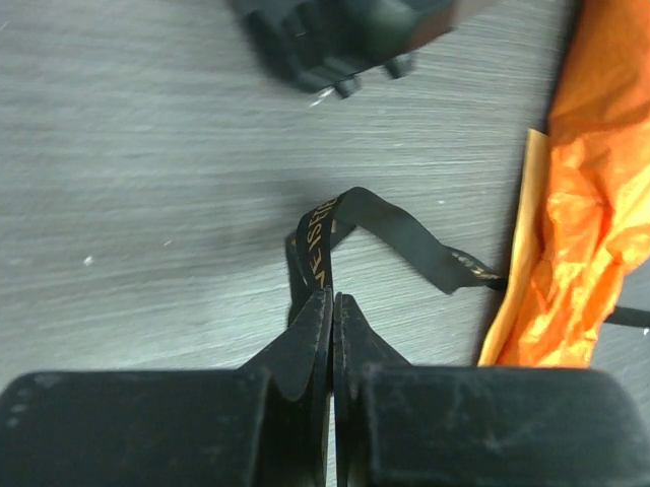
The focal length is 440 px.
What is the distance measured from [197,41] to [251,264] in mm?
122

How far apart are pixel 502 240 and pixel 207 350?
0.240 m

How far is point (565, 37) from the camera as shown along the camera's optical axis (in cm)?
37.7

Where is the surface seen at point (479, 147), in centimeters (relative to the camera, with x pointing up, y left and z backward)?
(7.3, -11.9, -33.2)

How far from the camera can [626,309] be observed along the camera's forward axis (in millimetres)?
443

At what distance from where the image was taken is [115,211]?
0.216 m

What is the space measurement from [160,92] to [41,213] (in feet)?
0.265

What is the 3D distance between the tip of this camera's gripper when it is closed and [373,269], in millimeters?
143

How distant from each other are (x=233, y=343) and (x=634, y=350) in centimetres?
43.8

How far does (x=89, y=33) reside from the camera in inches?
8.17

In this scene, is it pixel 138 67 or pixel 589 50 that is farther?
pixel 589 50

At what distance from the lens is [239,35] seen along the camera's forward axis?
24.1cm

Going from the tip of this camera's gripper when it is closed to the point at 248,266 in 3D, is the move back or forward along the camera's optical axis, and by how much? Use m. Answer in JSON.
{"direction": "forward", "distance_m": 0.100}

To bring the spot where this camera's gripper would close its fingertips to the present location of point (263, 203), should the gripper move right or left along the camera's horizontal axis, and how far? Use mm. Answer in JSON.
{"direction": "left", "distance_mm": 36}

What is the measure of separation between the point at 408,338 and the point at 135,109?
22.0 centimetres

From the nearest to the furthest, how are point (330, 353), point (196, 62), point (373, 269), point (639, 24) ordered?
point (330, 353)
point (196, 62)
point (373, 269)
point (639, 24)

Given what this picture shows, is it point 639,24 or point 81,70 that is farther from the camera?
point 639,24

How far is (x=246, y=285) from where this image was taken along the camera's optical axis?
0.248 metres

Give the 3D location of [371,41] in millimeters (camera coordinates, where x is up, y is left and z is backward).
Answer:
(84, -19, -182)

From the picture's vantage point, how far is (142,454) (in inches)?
1.21

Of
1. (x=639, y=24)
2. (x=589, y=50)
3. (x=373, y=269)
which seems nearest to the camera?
(x=373, y=269)

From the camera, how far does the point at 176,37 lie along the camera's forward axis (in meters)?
0.225

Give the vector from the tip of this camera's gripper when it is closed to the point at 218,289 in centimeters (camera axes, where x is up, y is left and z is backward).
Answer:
(-0.7, 5.9, -9.2)

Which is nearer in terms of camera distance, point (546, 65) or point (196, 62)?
point (196, 62)

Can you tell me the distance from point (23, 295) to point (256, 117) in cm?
14.4

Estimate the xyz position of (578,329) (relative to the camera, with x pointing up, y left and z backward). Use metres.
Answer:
(-0.064, -0.189, -0.320)

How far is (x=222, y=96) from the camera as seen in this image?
23.8 cm
